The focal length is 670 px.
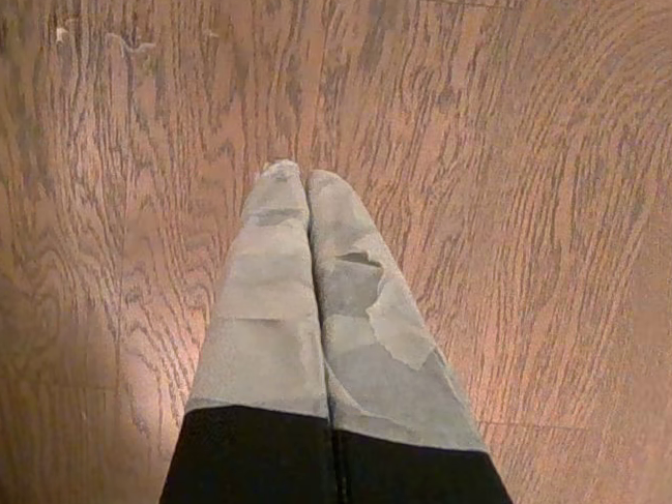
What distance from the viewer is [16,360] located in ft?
1.647

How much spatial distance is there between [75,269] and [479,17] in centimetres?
34.3

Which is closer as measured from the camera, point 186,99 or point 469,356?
point 186,99

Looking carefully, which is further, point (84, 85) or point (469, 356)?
point (469, 356)

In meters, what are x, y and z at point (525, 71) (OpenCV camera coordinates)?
(0.131, -0.127, 0.487)

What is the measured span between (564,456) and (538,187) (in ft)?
0.792

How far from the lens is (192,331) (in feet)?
1.690

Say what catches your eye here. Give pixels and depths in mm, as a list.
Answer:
- brown wood floor (506, 107): 494 mm

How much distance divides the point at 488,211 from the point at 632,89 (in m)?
0.130

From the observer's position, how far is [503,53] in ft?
1.576

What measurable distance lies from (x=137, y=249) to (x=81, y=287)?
53mm

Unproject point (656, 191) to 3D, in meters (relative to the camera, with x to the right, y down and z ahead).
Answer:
(0.236, -0.046, 0.534)

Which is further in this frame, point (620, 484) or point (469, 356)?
point (620, 484)

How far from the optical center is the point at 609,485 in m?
0.622

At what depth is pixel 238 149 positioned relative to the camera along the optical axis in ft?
1.553

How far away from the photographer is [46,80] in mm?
437

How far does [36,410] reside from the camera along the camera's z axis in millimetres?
519

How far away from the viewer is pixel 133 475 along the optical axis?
1.811 ft
